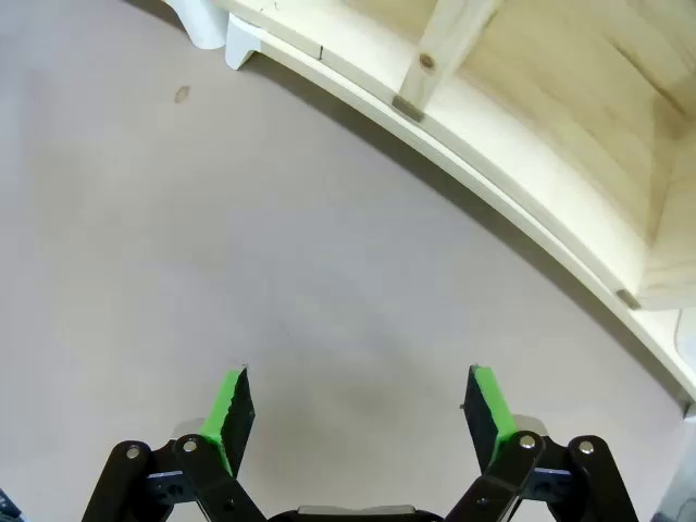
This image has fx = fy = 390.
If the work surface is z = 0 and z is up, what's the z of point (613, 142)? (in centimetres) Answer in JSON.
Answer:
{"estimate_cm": 6.8}
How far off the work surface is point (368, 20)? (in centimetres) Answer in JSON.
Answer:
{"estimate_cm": 7.0}
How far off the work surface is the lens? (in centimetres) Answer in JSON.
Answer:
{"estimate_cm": 25.2}
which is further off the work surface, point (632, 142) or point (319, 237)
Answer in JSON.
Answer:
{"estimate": "point (632, 142)"}
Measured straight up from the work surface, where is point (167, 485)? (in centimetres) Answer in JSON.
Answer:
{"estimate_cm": 14.9}
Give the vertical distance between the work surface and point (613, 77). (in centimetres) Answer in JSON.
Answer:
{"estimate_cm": 7.0}
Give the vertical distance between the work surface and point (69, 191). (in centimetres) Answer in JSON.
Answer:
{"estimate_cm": 0.0}
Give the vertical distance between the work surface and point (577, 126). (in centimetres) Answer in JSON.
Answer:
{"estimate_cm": 6.8}
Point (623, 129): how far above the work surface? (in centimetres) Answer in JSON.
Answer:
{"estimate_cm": 6.8}
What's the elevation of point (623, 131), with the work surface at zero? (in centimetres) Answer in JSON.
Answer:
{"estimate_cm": 6.8}
